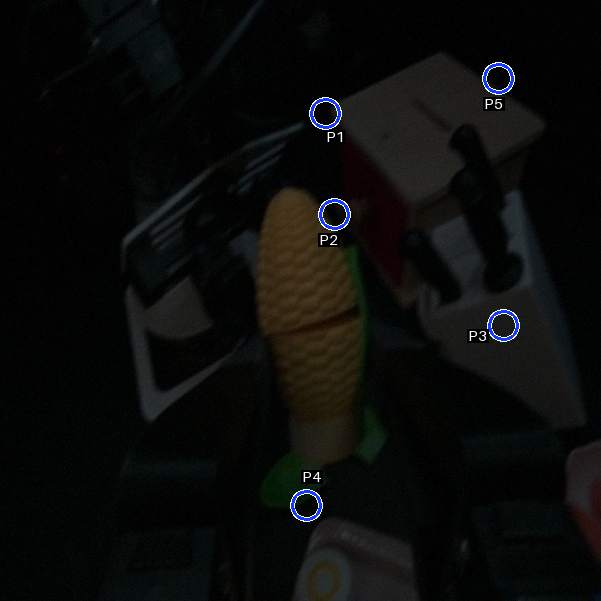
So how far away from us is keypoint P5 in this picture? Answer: approx. 0.459 m
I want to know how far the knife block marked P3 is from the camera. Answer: approx. 0.238 m
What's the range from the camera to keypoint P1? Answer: approx. 0.595 m
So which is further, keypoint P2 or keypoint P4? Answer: keypoint P2
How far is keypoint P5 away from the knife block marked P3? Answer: approx. 0.334 m
